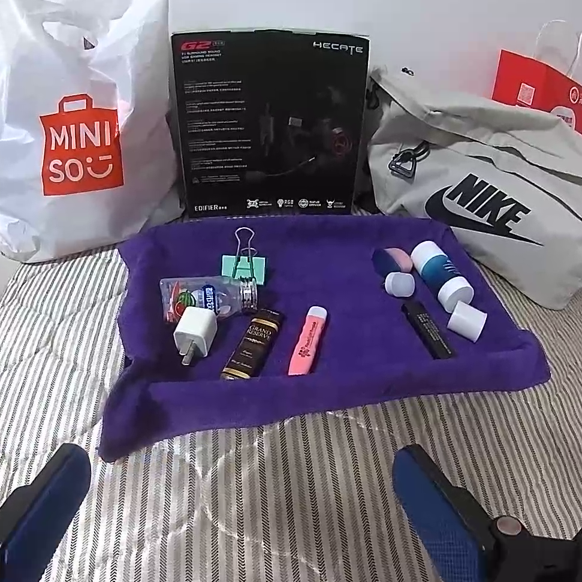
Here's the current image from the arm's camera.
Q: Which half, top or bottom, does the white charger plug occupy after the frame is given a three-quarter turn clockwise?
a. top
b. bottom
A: b.
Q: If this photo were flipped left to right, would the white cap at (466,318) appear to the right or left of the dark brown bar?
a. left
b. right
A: a.
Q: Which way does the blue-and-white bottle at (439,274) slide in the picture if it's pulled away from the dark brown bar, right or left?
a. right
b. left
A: a.
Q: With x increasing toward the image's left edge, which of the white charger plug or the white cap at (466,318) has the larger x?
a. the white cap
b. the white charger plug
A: b.
